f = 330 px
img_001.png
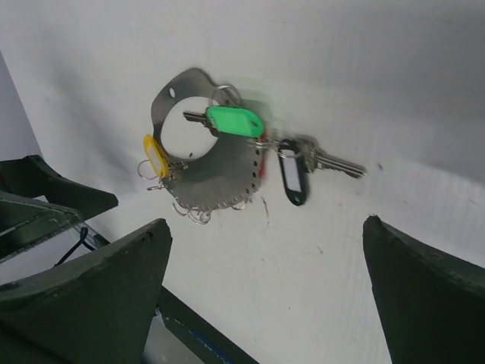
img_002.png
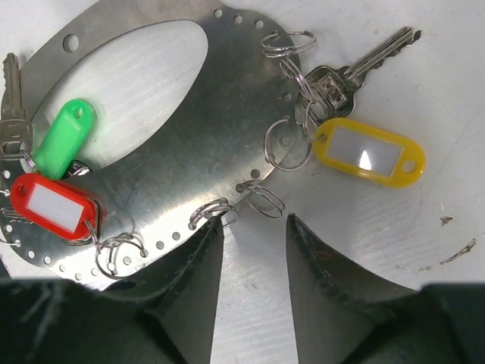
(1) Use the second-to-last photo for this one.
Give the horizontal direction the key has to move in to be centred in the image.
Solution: Left.
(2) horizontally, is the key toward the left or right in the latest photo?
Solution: Left.
